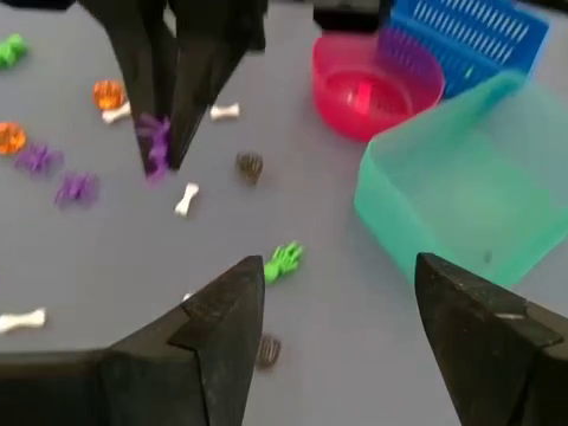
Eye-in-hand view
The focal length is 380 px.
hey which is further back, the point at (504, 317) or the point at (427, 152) point at (427, 152)
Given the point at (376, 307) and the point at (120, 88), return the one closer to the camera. point at (376, 307)
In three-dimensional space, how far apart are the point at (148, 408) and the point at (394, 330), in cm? 24.4
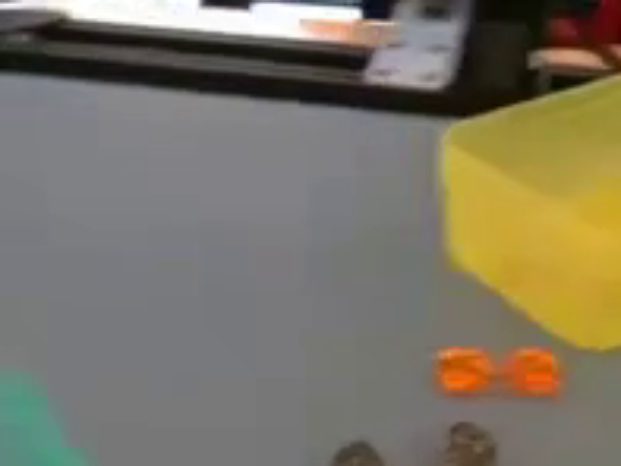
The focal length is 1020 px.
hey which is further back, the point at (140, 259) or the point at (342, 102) point at (342, 102)
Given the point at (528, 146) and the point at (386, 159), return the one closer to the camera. point at (528, 146)
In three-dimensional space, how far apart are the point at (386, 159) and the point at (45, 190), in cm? 20.1
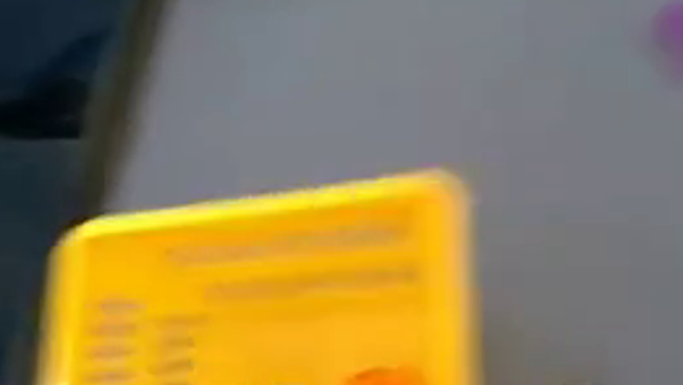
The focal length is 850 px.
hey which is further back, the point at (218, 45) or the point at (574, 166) point at (218, 45)
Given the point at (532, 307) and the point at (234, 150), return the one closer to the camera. point at (532, 307)
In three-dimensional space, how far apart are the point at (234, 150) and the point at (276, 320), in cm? 6.6
